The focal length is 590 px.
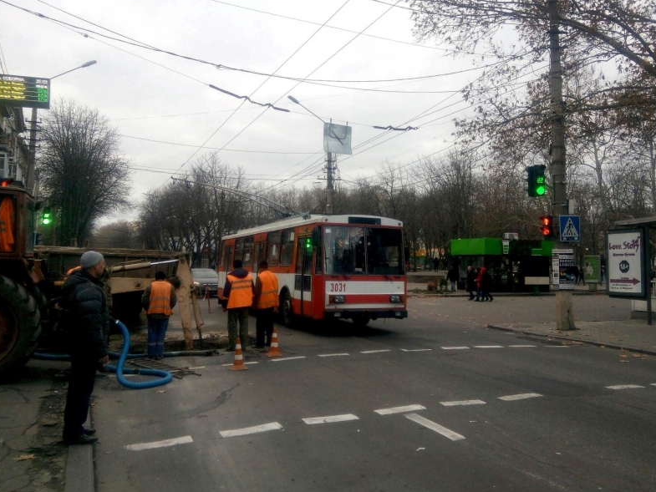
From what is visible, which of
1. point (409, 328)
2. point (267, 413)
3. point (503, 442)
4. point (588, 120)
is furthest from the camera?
point (409, 328)

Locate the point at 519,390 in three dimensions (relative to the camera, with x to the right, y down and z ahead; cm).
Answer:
(272, 205, 840)

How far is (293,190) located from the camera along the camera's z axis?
249ft

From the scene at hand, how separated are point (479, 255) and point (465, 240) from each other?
52.9 inches

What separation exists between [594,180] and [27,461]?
152 ft

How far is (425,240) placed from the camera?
60147mm

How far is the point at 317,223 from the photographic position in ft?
47.4

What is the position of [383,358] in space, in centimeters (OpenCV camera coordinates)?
(102, 209, 1096)

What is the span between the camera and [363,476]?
5.05m

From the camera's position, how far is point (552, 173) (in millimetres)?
16296

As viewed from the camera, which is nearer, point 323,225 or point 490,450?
point 490,450

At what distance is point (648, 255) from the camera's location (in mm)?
16441

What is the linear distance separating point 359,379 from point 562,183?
9898 mm

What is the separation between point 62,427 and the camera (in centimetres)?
637

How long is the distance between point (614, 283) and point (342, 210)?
130 feet

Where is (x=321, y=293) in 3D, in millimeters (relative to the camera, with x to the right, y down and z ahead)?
(-160, 1133, 14054)

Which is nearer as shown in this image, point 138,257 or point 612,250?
point 138,257

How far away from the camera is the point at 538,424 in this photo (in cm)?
665

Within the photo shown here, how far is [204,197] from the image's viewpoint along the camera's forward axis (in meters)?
52.1

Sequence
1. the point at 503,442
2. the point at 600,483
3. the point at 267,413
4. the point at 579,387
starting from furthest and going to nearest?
1. the point at 579,387
2. the point at 267,413
3. the point at 503,442
4. the point at 600,483

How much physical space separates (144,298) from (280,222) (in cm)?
735

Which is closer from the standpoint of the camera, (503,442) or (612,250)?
(503,442)

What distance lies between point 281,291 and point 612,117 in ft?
31.0
